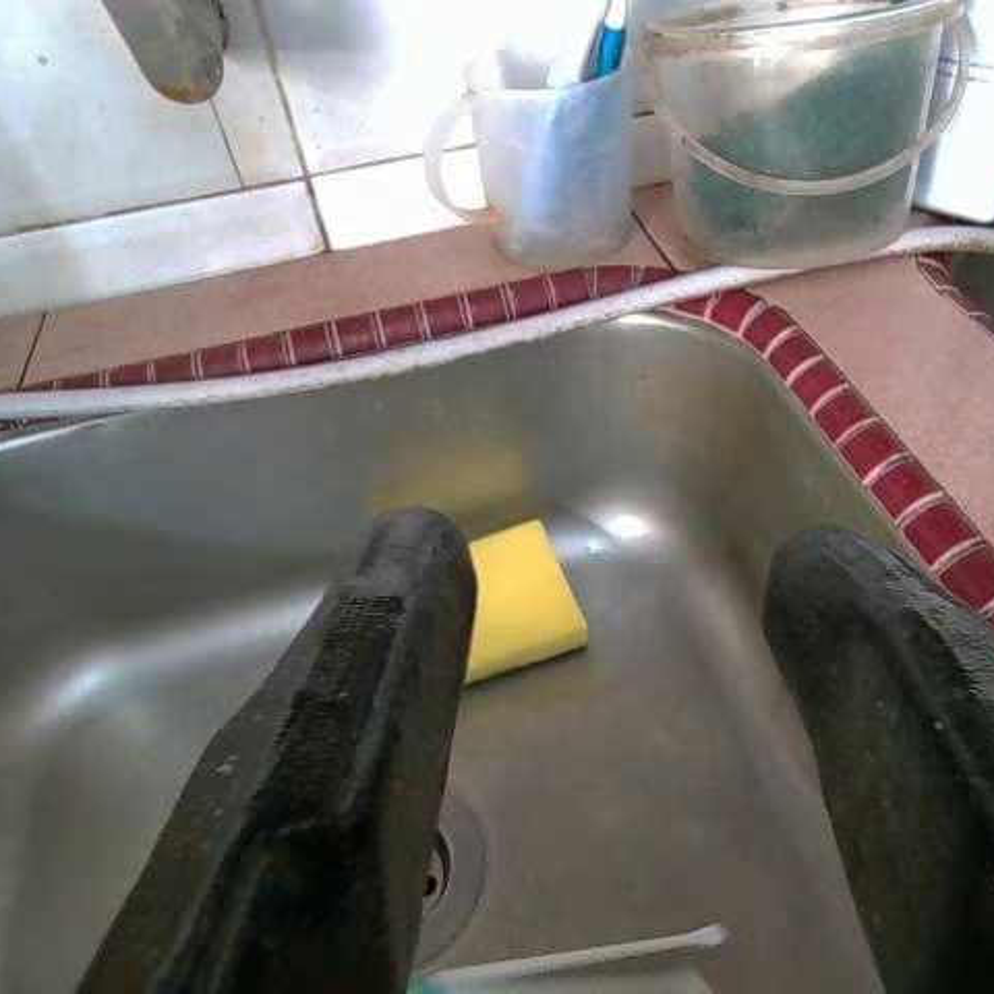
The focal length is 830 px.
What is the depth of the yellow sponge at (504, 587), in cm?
43.1
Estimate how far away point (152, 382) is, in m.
0.346
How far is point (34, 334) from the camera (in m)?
0.374
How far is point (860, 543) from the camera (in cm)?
9.6
